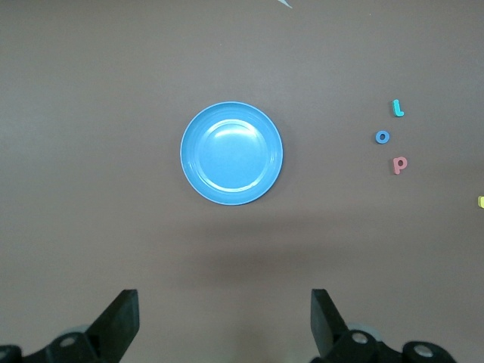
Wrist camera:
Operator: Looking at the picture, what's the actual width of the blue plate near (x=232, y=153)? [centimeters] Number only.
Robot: 19.7
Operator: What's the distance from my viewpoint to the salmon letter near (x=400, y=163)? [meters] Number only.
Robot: 0.562
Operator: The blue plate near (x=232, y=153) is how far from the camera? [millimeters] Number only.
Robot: 577
